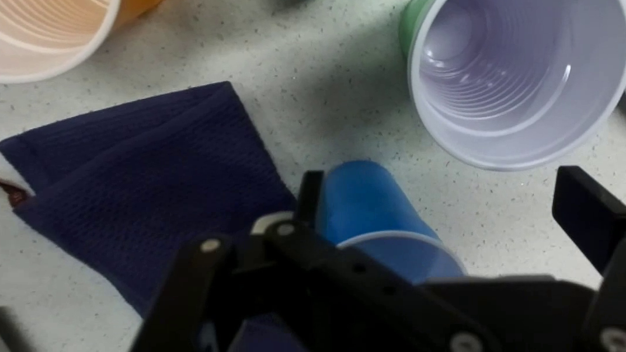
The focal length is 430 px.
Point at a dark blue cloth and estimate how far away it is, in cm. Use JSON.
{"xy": [149, 174], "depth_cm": 28.4}
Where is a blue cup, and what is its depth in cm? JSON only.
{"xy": [370, 221], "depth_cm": 20.5}
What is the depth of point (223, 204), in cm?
30.1
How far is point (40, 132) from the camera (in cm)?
27.5
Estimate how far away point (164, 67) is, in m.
0.274
